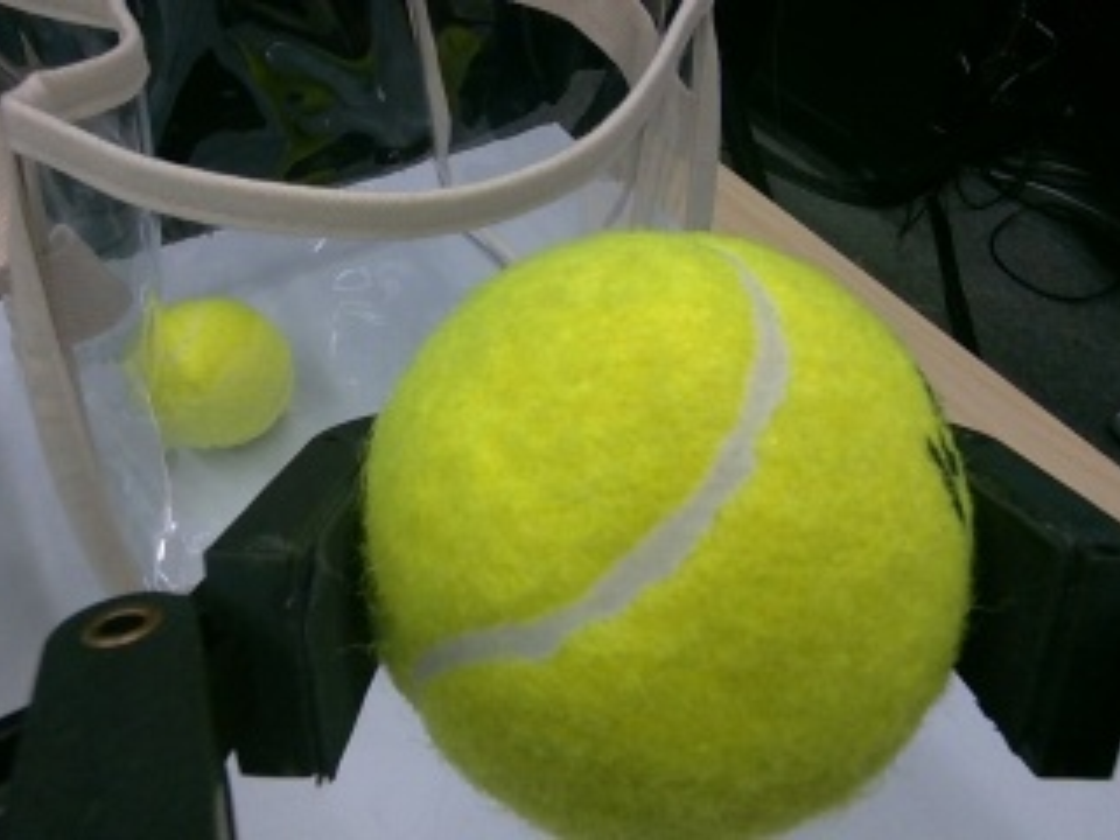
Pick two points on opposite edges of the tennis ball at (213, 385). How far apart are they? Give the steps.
True size ≈ 6.3 cm
Edge pixels: (213, 299), (213, 446)
Size in pixels = 446 - 299 = 147 px
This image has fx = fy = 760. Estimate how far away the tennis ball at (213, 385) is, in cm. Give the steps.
Depth = focal length × true size / size in pixels = 760 × 6.3 / 147 = 32.6 cm
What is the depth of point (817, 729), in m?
0.06
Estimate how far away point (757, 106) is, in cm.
161.1
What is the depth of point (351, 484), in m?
0.08
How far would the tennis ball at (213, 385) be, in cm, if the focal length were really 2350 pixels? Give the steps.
Depth = focal length × true size / size in pixels = 2350 × 6.3 / 147 = 100.7 cm
